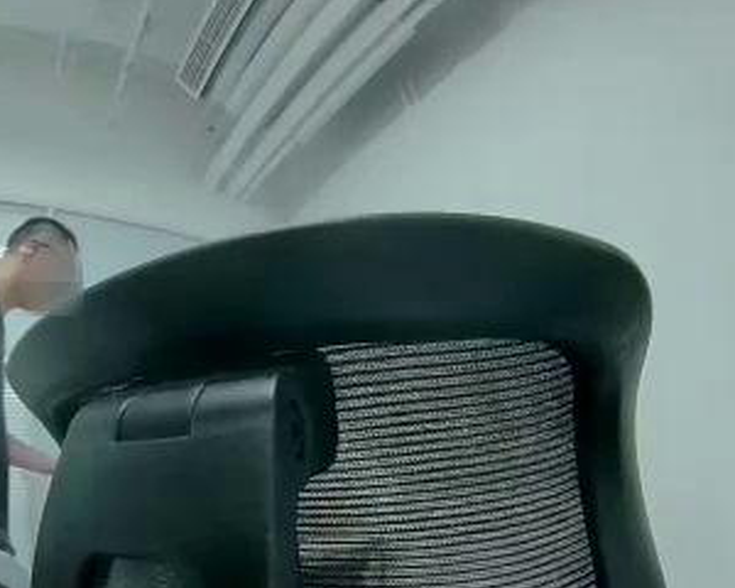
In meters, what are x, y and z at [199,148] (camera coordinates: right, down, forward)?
(-1.001, -0.981, 2.255)

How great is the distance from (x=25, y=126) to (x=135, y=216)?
2.750ft

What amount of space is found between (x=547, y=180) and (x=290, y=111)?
1.241 meters

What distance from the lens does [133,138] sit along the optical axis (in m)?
1.946

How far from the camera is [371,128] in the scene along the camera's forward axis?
2.065 meters

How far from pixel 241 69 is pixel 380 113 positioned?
0.726 metres

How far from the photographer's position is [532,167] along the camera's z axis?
4.448ft

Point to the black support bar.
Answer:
(219, 527)

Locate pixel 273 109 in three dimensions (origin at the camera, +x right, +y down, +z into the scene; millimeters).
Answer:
(-433, -966, 1888)

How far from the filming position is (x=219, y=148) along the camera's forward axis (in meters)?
2.364

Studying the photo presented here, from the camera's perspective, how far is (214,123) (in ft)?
7.744

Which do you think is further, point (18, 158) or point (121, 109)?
point (121, 109)

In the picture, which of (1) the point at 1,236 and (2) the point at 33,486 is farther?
(1) the point at 1,236

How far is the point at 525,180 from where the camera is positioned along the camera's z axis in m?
1.365

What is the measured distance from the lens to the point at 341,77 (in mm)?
1769

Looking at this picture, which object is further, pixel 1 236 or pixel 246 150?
pixel 246 150

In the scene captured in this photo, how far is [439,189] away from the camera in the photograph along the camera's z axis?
5.373ft

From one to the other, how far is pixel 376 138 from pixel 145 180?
1.254 m
